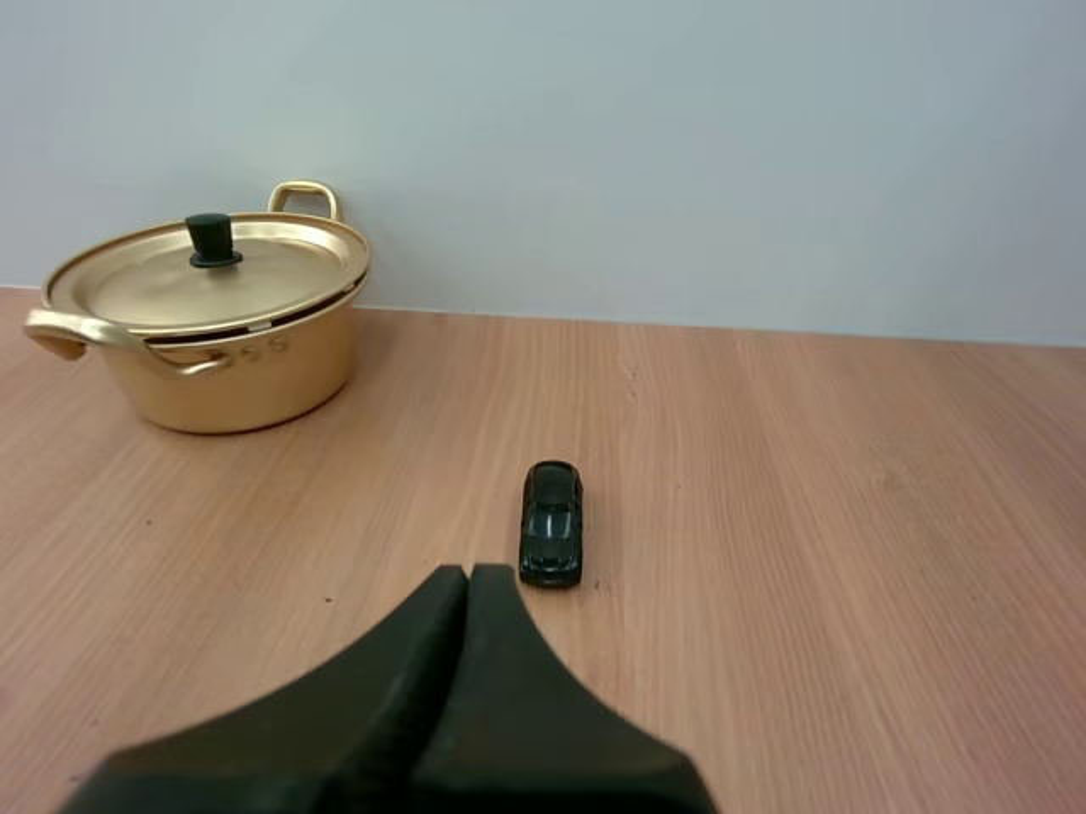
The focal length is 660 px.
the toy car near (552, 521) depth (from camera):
283 mm
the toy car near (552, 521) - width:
26 mm
